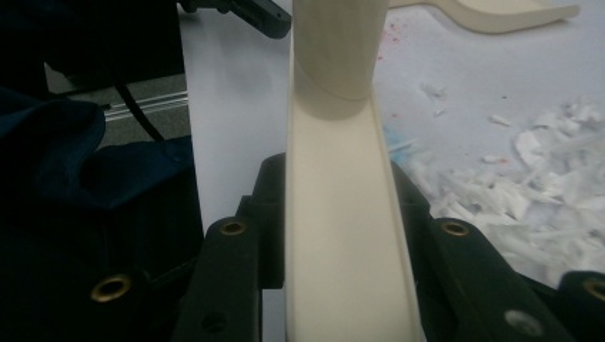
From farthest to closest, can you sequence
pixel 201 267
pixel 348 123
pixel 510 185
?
pixel 510 185, pixel 348 123, pixel 201 267

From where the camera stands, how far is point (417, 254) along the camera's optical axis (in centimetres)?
7.5

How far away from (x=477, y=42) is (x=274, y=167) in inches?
10.09

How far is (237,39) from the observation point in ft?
0.918

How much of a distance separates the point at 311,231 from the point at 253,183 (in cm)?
11.5

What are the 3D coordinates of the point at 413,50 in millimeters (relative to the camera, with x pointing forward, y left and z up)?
(262, -94, 102)

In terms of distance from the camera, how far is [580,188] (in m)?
0.171

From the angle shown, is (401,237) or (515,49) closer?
(401,237)

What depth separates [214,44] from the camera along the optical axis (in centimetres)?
27.6

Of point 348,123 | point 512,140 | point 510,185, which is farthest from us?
point 512,140

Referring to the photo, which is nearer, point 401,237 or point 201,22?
point 401,237

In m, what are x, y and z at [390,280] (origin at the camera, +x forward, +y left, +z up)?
(0.067, -0.019, -0.024)

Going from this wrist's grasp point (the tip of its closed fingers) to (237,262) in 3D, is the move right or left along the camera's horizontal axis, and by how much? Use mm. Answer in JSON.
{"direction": "left", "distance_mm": 22}

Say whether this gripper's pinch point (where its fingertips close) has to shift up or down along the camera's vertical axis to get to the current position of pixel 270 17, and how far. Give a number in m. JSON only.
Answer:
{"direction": "up", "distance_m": 0.108}

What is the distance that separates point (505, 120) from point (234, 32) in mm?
235

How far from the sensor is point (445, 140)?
0.658ft

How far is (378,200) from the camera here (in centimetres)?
7.9

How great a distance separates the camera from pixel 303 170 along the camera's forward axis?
8.6 centimetres

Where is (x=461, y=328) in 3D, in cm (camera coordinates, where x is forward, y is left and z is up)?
(5.3, -2.8, -2.7)

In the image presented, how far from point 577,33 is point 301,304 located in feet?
1.145

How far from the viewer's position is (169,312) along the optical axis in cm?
6.5

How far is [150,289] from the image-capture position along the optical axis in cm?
6.1

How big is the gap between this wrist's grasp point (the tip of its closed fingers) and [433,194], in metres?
0.090

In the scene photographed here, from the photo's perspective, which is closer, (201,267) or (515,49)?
(201,267)

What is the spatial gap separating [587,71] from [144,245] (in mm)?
349

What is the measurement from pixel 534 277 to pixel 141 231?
229 mm

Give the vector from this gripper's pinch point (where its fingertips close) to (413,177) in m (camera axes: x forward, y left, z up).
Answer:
(0.071, -0.057, 0.003)
